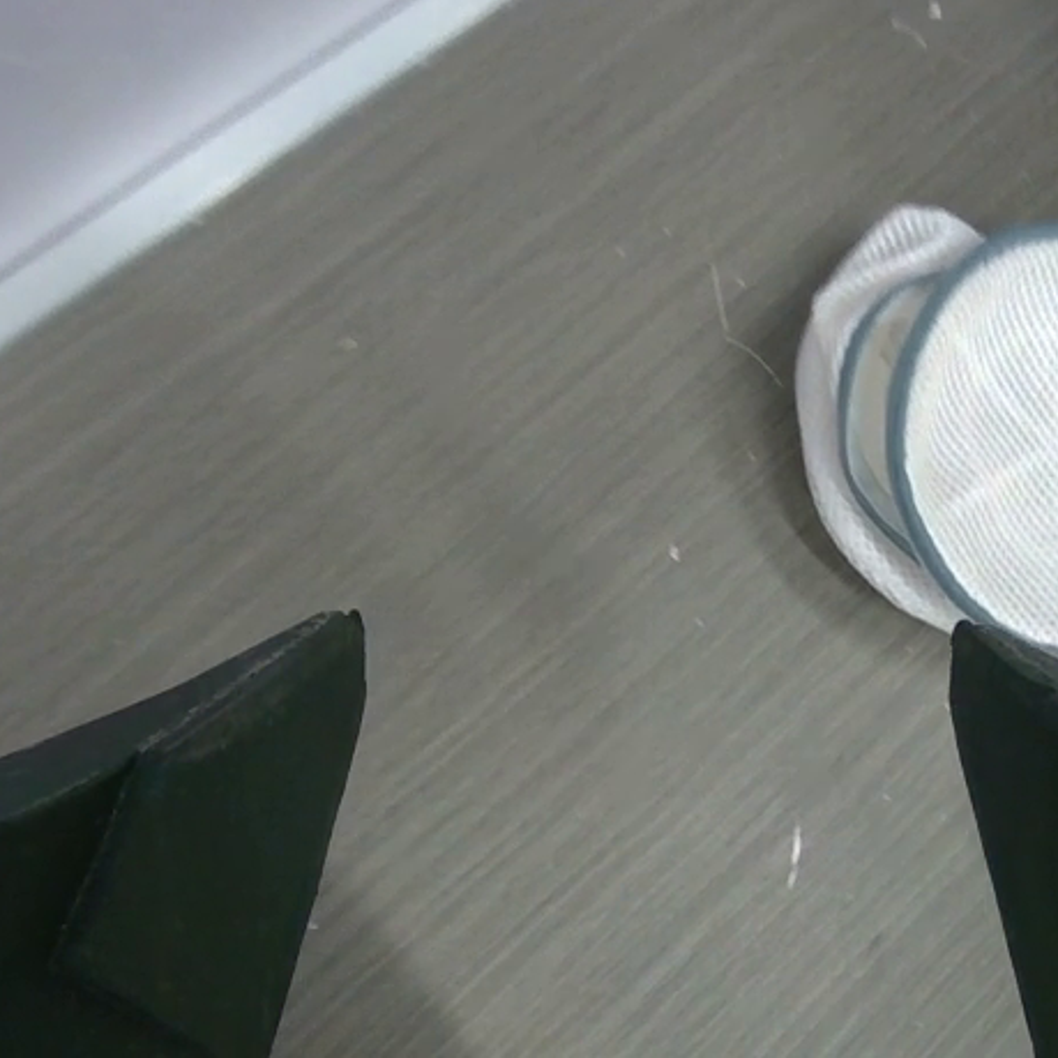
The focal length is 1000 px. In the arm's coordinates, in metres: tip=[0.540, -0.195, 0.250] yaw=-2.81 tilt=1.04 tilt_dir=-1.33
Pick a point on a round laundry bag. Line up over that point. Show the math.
Round laundry bag: at (1033, 441)
Where the gripper would land: (575, 654)
Gap right in the image ≈ 0.165 m
Gap up in the image ≈ 0.076 m
Image right, in the arm's axes = (cos(yaw), sin(yaw)) = (cos(-2.81), sin(-2.81)) = (-0.946, -0.326)
Image up, in the arm's axes = (-sin(yaw), cos(yaw)) = (0.326, -0.946)
Move = gap right × image right + gap up × image up = 0.165 × (-0.946, -0.326) + 0.076 × (0.326, -0.946) = (-0.131, -0.126) m
Goal = tip + move = (0.540, -0.195) + (-0.131, -0.126) = (0.409, -0.321) m
Distance to move = √((-0.131)² + (-0.126)²) = 0.182 m
Already lined up (within 0.02 m)? 0.182 ≥ 0.02, so no
